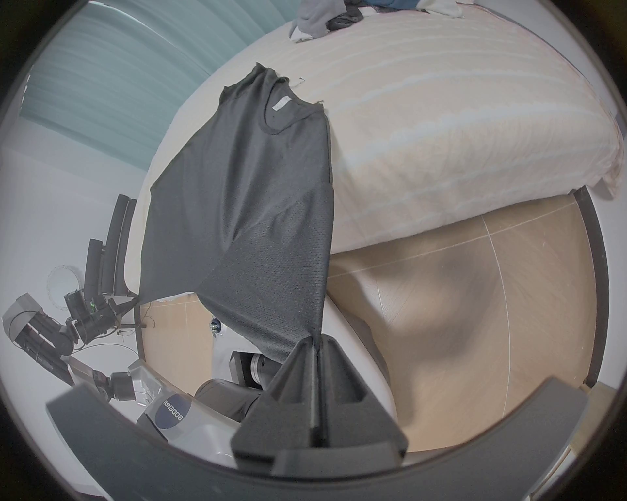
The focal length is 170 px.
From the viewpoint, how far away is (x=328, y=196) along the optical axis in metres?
0.142

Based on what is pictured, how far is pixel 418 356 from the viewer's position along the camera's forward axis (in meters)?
0.402

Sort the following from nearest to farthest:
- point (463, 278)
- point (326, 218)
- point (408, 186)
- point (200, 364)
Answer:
point (326, 218)
point (408, 186)
point (463, 278)
point (200, 364)

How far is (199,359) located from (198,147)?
1148mm

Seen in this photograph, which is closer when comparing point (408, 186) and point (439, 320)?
point (408, 186)

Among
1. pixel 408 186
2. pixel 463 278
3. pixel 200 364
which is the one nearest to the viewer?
pixel 408 186

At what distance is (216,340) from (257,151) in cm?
48.8

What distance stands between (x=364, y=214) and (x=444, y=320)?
0.441 m

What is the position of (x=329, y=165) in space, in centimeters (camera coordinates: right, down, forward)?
(1.7, -8.7, 16.0)

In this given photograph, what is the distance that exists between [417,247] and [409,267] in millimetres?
73

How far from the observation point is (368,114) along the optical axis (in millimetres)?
150

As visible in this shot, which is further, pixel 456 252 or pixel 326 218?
pixel 456 252

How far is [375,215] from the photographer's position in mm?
219

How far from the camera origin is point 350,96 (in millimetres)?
164

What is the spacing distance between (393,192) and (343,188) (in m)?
0.062

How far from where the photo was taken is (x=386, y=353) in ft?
1.469

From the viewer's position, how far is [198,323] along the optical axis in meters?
0.875

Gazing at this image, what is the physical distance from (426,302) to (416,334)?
0.101m

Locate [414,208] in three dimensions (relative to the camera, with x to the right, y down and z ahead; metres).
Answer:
(0.139, -0.058, 0.206)

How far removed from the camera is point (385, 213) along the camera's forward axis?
21.5 cm

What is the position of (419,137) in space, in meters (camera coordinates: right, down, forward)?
(0.105, -0.112, 0.130)

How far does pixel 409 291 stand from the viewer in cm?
46.4
